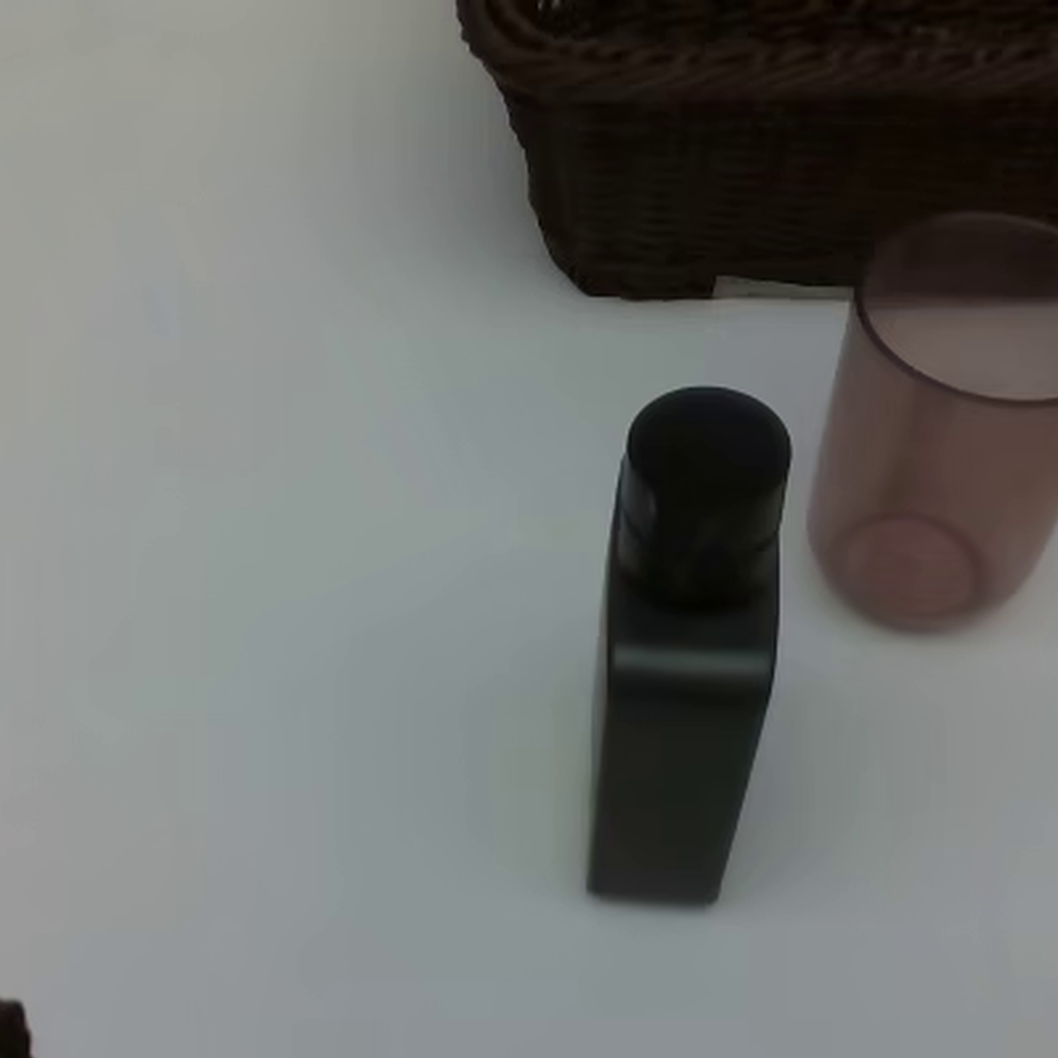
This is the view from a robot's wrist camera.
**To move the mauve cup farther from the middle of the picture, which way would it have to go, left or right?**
right

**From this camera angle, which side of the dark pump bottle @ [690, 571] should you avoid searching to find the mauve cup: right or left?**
left

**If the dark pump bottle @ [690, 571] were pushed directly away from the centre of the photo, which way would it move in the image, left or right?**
right

